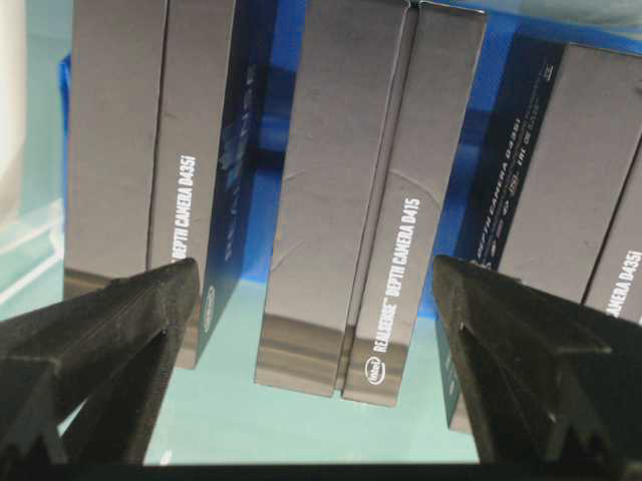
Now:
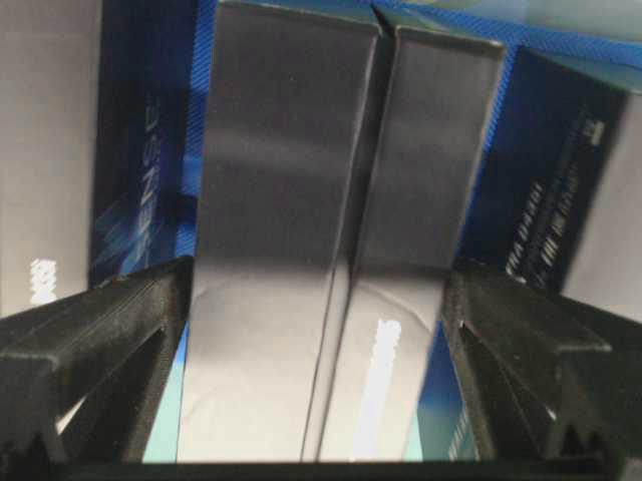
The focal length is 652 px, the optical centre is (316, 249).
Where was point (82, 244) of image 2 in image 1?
[213, 145]
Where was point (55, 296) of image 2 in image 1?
[192, 182]
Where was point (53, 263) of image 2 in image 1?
[193, 158]
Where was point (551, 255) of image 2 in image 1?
[522, 159]
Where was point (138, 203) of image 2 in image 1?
[239, 135]
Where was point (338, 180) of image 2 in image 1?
[381, 100]
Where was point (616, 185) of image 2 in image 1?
[560, 106]
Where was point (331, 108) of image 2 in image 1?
[378, 53]
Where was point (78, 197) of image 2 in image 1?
[214, 113]
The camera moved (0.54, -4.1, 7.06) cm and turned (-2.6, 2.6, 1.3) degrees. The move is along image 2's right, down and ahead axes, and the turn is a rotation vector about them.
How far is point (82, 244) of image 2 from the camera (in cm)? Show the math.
Same point in image 1: (213, 145)
Lens distortion: small
Corrected for the turn = (213, 145) rotated by (2.6, -2.6, -1.3) degrees = (179, 116)
Shift in y = 116 − 244 = -128 px
Pixels from centre = 116 − 249 = -133 px
Depth = (focal length × move down − pixels from centre × move ahead) ÷ shift = (652 × (-4.1) − (-133) × 7.06) ÷ (-128) = (-2673.2 − (-938.98)) ÷ (-128) = -1734.22 ÷ (-128) = 13.5 cm
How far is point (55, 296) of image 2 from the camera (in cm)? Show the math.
Same point in image 1: (192, 182)
Lens distortion: small
Corrected for the turn = (192, 182) rotated by (2.6, -2.6, -1.3) degrees = (158, 154)
Shift in y = 154 − 296 = -142 px
Pixels from centre = 154 − 249 = -95 px
Depth = (focal length × move down − pixels from centre × move ahead) ÷ shift = (652 × (-4.1) − (-95) × 7.06) ÷ (-142) = (-2673.2 − (-670.7)) ÷ (-142) = -2002.5 ÷ (-142) = 14.1 cm
